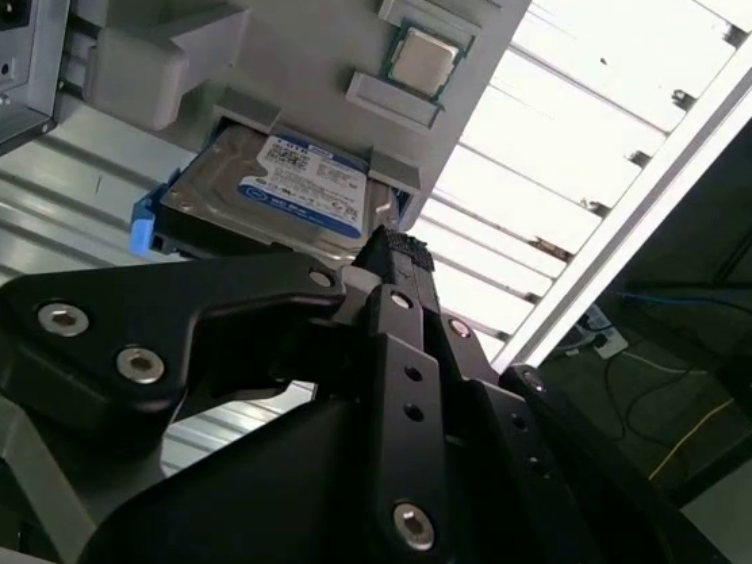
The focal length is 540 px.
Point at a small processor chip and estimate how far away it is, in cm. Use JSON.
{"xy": [419, 58], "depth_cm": 30.0}
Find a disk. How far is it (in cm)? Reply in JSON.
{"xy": [296, 187], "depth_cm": 26.2}
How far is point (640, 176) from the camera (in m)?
0.349
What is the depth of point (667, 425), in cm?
157.1
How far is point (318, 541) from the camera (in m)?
0.065
